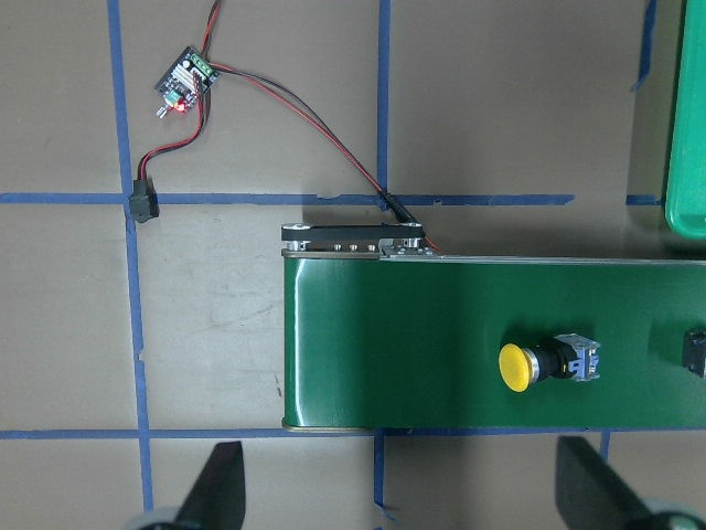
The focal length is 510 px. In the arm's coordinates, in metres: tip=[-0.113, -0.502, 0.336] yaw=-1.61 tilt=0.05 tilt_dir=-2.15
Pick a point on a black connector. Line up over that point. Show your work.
Black connector: pixel (143, 199)
Going straight down, the gripper lands at: (359, 291)
Error right in the image ≈ -0.191 m
Error up in the image ≈ 0.081 m
Image right, in the arm's axes = (cos(yaw), sin(yaw)) = (cos(-1.61), sin(-1.61)) = (-0.039, -0.999)
Image up, in the arm's axes = (-sin(yaw), cos(yaw)) = (0.999, -0.039)
Move = error right * image right + error up * image up = -0.191 * (-0.039, -0.999) + 0.081 * (0.999, -0.039) = (0.088, 0.188) m
New position = tip + move = (-0.113, -0.502) + (0.088, 0.188) = (-0.025, -0.314) m
Distance to move = sqrt(0.088^2 + 0.188^2) = 0.208 m
Already lined up (within 0.02 m)? 0.208 >= 0.02, so no
